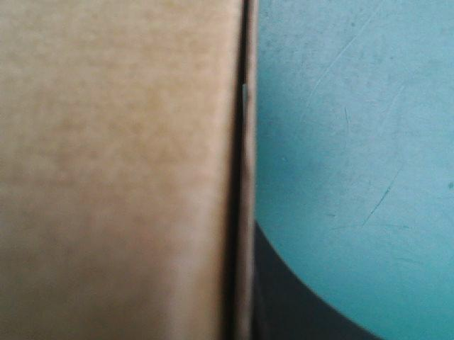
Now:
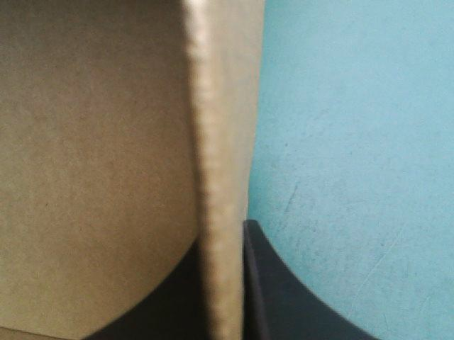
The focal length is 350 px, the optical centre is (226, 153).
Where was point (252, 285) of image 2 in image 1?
on the gripper
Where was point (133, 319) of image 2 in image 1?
on the gripper
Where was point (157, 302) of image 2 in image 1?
on the gripper
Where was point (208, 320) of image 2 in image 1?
on the gripper
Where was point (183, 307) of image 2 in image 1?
on the gripper
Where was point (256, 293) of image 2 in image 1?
on the gripper
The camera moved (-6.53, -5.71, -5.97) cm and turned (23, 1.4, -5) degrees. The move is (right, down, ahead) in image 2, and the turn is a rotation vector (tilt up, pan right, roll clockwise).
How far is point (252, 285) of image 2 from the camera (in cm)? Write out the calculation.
In image 1: it moves with the camera, so can't triangulate
Estimated depth: about 8.0 cm
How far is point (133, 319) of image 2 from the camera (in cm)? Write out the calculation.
In image 1: it moves with the camera, so can't triangulate
Estimated depth: about 6.5 cm
